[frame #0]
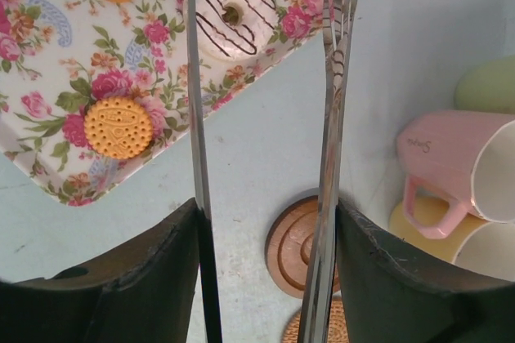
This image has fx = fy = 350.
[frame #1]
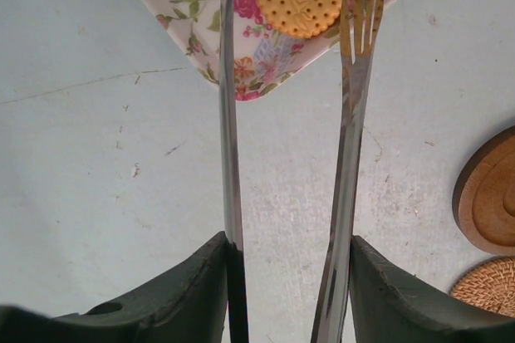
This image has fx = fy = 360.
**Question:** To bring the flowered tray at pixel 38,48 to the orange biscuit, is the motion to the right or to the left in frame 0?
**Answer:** right

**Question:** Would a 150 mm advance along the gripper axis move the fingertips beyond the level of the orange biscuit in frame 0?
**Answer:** yes

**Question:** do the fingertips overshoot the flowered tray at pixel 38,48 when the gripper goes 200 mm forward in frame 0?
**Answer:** yes

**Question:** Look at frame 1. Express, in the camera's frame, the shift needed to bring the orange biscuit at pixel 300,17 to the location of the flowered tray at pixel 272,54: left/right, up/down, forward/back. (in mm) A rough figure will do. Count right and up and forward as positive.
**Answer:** [-16, -14, 15]

